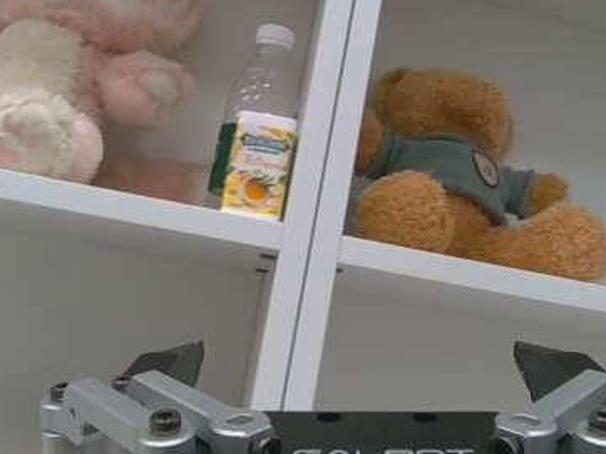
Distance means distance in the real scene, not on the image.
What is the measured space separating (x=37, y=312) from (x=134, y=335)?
9.3 centimetres

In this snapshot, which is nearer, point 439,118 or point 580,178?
point 439,118

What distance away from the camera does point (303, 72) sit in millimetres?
540

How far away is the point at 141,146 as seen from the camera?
657mm

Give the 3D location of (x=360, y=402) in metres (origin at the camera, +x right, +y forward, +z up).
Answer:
(0.058, 0.651, -0.173)

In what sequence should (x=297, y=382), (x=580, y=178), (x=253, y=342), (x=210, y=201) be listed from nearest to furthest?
(x=297, y=382) → (x=210, y=201) → (x=253, y=342) → (x=580, y=178)

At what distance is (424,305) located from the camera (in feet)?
2.13

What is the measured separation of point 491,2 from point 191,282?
0.45 m

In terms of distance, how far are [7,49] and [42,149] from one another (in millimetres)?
158

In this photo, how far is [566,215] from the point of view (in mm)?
493

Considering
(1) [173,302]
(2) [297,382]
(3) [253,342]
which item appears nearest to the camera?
(2) [297,382]

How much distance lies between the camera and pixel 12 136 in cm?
42.9

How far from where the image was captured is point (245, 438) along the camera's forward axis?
0.409ft

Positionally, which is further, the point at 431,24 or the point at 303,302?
the point at 431,24

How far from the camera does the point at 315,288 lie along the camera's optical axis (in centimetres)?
42.0

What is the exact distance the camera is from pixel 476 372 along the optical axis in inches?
26.21

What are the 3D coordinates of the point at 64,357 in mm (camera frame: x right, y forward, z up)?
(-223, 627, -122)

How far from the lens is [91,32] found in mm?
559

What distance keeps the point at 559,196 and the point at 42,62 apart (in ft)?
1.53

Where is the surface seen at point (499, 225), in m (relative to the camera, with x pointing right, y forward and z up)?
(0.172, 0.565, 0.002)

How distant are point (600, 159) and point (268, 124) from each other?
0.43 m

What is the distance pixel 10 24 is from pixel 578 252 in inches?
19.71

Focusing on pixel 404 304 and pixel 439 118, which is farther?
pixel 404 304
